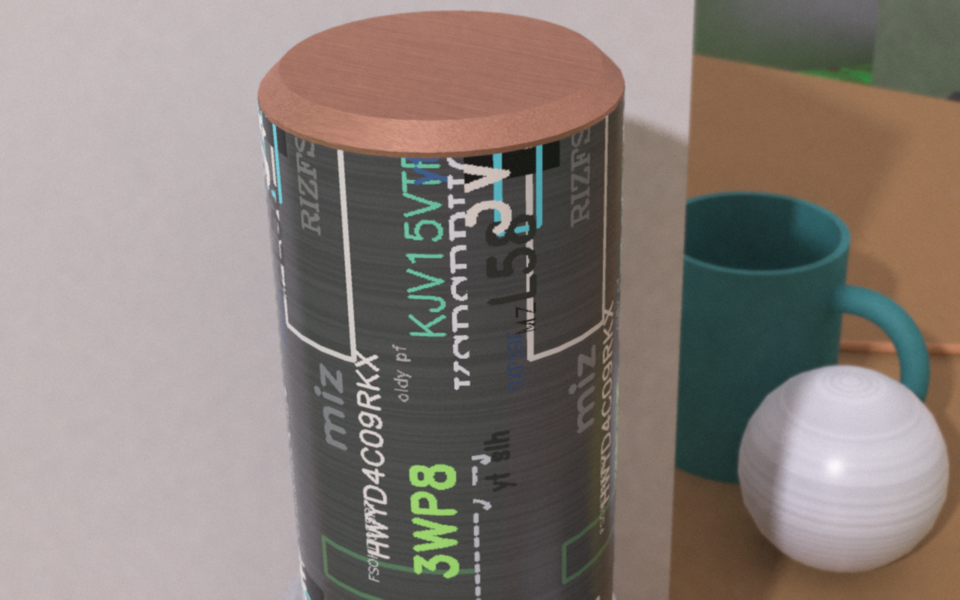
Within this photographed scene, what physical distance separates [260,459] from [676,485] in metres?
0.221

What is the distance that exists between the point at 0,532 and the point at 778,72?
2.213 ft

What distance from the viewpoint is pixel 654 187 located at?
423mm

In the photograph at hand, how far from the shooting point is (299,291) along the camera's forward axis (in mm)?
286

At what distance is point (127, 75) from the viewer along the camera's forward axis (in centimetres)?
33.5

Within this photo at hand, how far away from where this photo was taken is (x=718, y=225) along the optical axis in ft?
1.953

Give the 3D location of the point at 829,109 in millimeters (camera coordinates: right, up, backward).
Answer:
(194, 106, -892)

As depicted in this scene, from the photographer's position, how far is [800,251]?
0.591 metres

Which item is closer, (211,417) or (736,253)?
(211,417)

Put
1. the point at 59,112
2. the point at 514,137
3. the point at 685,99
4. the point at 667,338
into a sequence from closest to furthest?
the point at 514,137 < the point at 59,112 < the point at 685,99 < the point at 667,338

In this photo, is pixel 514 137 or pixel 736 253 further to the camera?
pixel 736 253

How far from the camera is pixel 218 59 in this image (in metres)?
0.344

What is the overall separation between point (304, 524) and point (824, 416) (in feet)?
0.749

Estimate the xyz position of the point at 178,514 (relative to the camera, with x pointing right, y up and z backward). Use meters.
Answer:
(-0.073, -0.052, -0.387)

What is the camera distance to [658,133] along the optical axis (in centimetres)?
41.6

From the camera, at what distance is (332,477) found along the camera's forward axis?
30.0 centimetres

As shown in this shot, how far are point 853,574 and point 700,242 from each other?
138 millimetres

